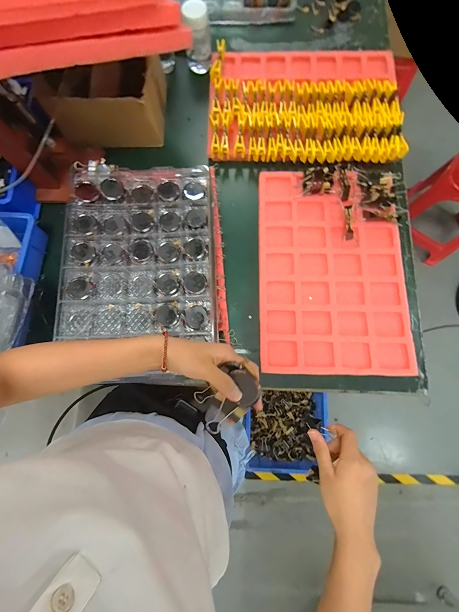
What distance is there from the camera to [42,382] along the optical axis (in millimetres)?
298

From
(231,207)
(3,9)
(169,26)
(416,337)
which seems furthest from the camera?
(231,207)

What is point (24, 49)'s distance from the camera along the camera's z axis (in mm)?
396

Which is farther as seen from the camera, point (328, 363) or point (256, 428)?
point (256, 428)

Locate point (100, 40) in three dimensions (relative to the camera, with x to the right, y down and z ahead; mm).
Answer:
(-215, -443, 438)

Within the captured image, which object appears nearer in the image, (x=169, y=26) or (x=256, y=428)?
(x=169, y=26)

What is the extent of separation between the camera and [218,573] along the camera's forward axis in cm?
36.0

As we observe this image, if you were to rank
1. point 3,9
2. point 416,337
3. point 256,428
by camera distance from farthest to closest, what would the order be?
point 256,428 > point 416,337 > point 3,9

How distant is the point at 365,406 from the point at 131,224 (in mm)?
1420

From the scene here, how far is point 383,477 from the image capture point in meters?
1.26

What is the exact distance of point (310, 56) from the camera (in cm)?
74.8

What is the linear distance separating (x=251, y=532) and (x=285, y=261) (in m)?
1.24

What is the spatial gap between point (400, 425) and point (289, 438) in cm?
63.2

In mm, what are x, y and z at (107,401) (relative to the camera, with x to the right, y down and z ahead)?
(-270, 210, 580)

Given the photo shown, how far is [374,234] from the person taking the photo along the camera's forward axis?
2.072 feet

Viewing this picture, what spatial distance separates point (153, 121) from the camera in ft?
2.15

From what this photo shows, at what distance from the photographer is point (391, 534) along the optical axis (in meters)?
1.27

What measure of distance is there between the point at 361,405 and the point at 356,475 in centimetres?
123.7

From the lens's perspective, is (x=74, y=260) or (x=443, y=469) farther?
(x=443, y=469)

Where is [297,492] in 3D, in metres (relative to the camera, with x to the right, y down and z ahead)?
(0.308, 0.849, 1.193)

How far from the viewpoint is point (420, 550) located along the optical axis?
1.23 metres

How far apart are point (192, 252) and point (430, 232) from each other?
1457 millimetres
